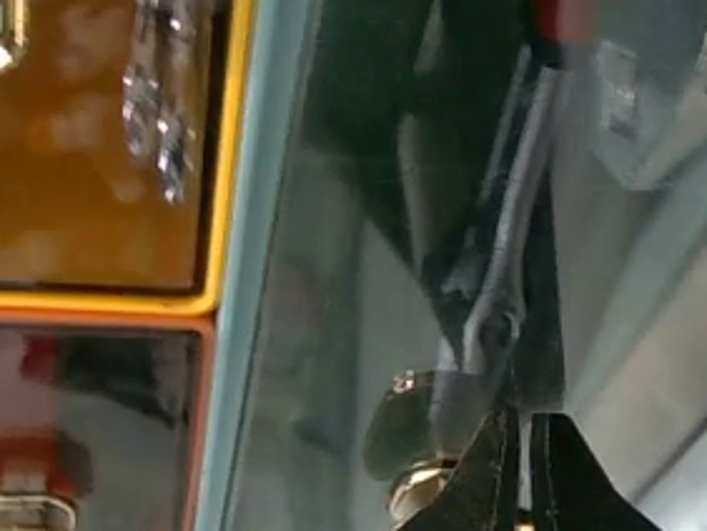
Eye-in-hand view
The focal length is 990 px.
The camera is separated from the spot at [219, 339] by 18.0 cm.
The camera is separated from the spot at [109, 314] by 17.5 cm.
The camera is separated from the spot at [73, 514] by 23.0 cm.
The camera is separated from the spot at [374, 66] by 13.0 cm.
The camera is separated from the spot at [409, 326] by 17.5 cm.
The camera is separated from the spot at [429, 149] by 14.2 cm.
